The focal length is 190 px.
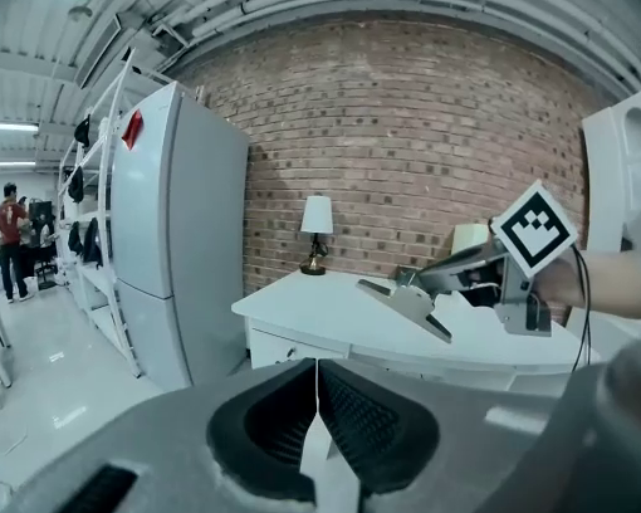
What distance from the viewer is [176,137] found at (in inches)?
22.10

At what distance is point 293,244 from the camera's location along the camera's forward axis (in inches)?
42.78

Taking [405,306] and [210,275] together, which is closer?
[405,306]

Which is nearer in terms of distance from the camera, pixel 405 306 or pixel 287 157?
pixel 405 306

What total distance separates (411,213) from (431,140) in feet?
1.323

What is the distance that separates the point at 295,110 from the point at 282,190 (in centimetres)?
49.8

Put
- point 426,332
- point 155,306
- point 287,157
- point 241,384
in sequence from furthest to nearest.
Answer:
1. point 287,157
2. point 155,306
3. point 426,332
4. point 241,384

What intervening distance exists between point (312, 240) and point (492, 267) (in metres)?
0.922

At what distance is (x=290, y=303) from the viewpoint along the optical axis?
0.598 m

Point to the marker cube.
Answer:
(533, 228)

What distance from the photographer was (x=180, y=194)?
640 millimetres

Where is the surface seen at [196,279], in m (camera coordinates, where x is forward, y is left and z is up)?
(0.778, 0.572, -0.102)

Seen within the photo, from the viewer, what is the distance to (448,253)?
0.876m

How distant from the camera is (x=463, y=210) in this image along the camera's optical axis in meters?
0.828

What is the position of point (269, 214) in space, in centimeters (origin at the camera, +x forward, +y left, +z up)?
(110.0, 30.2, 25.3)

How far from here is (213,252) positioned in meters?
0.865

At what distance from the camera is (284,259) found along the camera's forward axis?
3.656 ft
